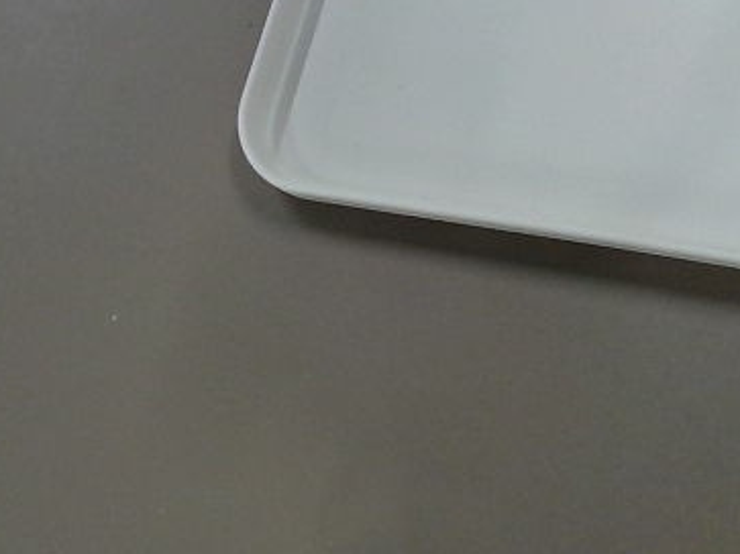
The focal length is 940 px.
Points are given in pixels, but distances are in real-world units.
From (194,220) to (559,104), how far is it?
0.455 feet

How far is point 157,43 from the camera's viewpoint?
1.248 ft

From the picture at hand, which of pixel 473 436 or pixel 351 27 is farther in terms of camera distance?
pixel 351 27

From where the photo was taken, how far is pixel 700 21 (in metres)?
0.326

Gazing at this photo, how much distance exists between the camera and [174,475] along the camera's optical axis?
0.321m

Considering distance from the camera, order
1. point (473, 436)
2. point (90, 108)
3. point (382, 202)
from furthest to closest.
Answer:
point (90, 108) → point (382, 202) → point (473, 436)

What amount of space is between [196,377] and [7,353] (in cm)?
7.8

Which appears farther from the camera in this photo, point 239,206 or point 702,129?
point 239,206

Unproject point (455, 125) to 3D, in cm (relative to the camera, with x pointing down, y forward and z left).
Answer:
(-5.4, 33.6, -3.0)

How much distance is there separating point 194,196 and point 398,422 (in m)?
0.117

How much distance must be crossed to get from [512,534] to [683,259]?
0.332ft

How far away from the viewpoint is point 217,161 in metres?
0.356

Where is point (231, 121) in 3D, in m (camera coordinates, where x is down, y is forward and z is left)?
(-0.060, 0.361, 0.053)

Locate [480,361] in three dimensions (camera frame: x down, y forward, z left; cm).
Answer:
(2.8, 30.8, -3.6)

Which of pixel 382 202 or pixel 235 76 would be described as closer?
pixel 382 202

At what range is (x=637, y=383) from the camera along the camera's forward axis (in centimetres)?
29.4

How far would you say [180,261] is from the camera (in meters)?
0.347

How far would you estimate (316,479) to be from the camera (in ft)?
1.015

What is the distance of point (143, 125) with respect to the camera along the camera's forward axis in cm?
36.9

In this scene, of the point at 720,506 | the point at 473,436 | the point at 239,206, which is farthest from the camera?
the point at 239,206

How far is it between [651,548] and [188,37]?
25.5 cm

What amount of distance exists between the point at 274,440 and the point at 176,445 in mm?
35

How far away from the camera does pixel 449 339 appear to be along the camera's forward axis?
0.313m
